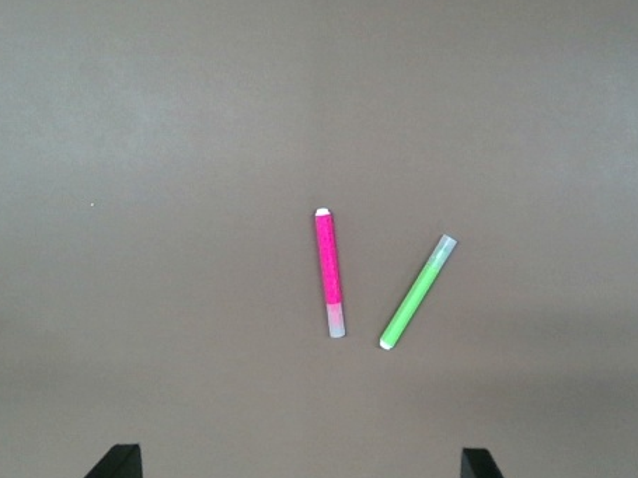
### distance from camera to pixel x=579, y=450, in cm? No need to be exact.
56 cm

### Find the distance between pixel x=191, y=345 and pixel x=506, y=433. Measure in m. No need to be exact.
0.35 m

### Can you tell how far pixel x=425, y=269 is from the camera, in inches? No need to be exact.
22 in

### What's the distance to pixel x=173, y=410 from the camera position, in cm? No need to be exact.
58 cm

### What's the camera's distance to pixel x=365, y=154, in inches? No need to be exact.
22 in

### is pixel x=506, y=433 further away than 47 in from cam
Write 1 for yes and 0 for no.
0

